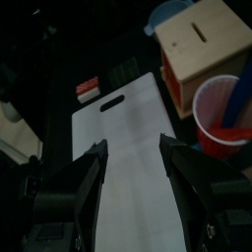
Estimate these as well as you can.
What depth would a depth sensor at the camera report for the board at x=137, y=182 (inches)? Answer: 13.7
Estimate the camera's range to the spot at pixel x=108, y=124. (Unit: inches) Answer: 17.7
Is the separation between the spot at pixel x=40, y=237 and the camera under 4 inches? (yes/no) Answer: yes
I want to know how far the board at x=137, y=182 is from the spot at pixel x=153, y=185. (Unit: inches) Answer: 1.5
